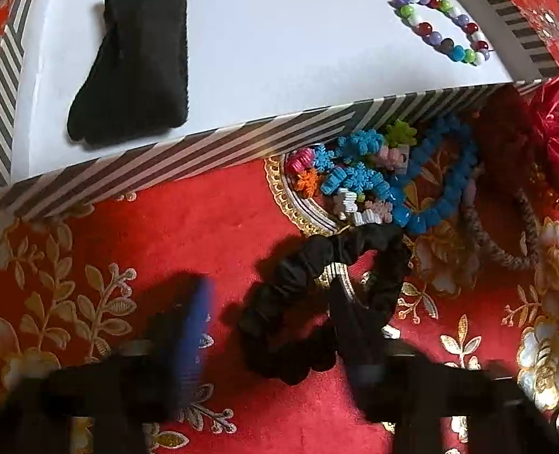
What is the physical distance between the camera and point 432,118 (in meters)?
0.155

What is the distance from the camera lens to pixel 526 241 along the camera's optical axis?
0.504 ft

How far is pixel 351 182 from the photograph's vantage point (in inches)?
5.30

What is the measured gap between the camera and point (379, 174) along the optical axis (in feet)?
0.446

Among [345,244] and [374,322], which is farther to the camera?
[345,244]

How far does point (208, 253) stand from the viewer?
0.435ft

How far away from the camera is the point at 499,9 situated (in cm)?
18.0

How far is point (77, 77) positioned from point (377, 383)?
18.6 cm

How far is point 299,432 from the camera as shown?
4.68 inches

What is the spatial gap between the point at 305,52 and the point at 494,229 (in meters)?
0.139

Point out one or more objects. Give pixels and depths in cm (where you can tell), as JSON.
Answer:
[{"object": "black pouch", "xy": [138, 47], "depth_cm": 12.0}, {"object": "multicolour bead bracelet", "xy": [441, 27]}, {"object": "black scrunchie", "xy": [314, 300], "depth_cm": 13.4}, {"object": "striped tray", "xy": [214, 152], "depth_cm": 12.3}, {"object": "braided bracelet", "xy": [500, 234]}]

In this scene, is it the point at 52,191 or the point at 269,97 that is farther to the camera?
the point at 269,97

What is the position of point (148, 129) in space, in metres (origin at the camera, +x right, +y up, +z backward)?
(-0.053, 0.039, -0.126)

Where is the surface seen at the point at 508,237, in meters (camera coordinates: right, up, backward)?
(0.124, -0.009, -0.154)

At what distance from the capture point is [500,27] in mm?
185

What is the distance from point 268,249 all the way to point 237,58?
98 mm

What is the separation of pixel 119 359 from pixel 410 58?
0.679 ft

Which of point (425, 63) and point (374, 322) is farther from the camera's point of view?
point (425, 63)
